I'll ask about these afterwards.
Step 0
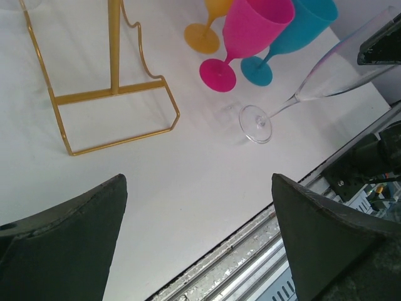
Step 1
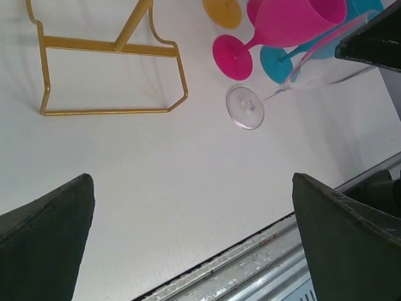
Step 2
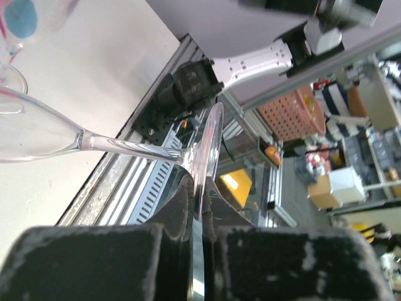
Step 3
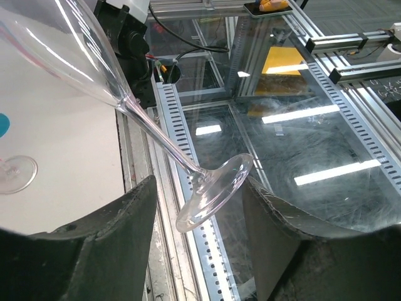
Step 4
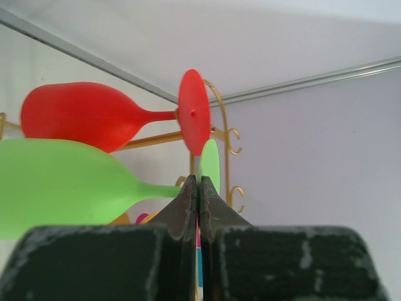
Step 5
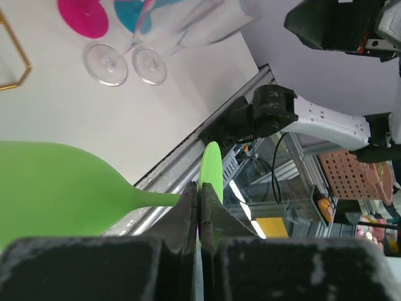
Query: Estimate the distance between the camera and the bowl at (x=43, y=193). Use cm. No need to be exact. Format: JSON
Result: {"result_cm": 16}
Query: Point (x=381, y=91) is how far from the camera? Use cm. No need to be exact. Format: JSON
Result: {"result_cm": 68}
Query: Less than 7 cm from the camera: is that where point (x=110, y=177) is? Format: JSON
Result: {"result": false}
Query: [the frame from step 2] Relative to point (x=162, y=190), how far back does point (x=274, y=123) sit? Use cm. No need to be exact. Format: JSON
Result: {"result_cm": 48}
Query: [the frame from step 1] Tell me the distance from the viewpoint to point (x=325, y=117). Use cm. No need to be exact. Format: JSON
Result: {"result_cm": 59}
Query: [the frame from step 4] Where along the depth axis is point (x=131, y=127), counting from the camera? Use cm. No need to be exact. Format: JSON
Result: {"result_cm": 23}
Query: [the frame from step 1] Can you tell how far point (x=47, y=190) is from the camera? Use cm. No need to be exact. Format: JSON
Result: {"result_cm": 32}
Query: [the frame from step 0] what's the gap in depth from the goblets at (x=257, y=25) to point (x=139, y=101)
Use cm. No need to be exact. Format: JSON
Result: {"result_cm": 7}
